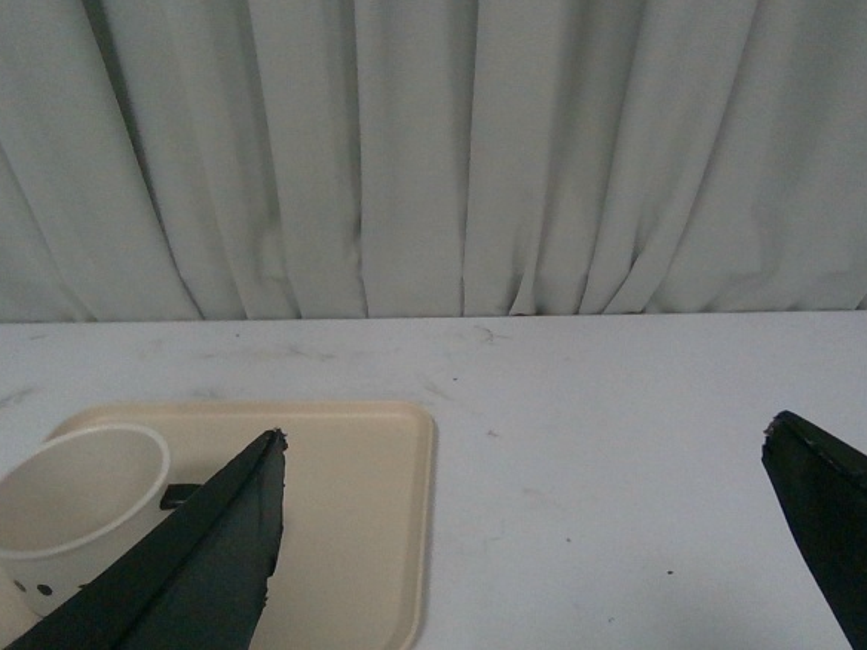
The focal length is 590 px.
<question>Horizontal alignment with the mug located at x=82, y=500 requires moving which way, left or right?
Options: left | right</question>
<answer>left</answer>
<question>Looking down the gripper's axis, how far ahead of the tips is the mug located at x=82, y=500?
Options: 68.8 centimetres | 44.3 centimetres | 18.4 centimetres | 28.5 centimetres</question>
<answer>18.4 centimetres</answer>
<question>In the picture from the camera on the wrist, what's the up/down difference between the mug located at x=82, y=500 and the gripper's direction line?
Options: 22.9 centimetres up | 22.9 centimetres down</question>
<answer>22.9 centimetres down</answer>
